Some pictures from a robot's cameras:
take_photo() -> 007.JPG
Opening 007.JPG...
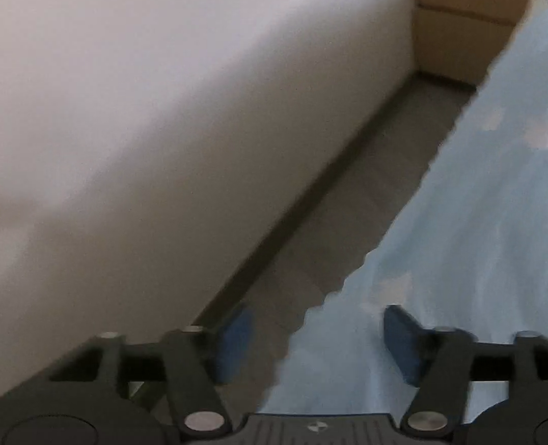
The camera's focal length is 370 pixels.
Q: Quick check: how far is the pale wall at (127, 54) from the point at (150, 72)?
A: Approx. 0.047 metres
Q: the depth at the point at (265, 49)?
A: Approx. 0.605 metres
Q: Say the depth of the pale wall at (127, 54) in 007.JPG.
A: Approx. 0.431 metres
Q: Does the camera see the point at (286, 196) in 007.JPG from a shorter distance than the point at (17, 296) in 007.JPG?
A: No
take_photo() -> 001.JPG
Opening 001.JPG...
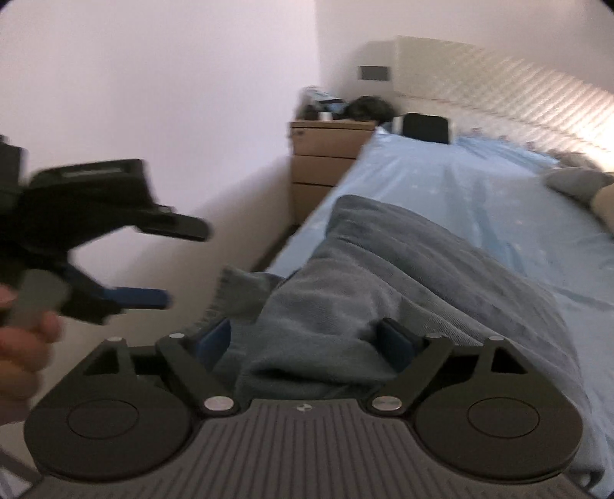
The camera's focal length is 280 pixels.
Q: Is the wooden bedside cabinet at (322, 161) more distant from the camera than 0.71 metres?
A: Yes
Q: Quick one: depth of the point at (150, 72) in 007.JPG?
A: Approx. 0.471 metres
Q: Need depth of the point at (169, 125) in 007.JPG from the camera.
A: Approx. 0.537 metres
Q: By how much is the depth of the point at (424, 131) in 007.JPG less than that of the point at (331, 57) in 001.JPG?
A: 0.317 metres
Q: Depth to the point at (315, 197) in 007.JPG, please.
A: Approx. 0.904 metres
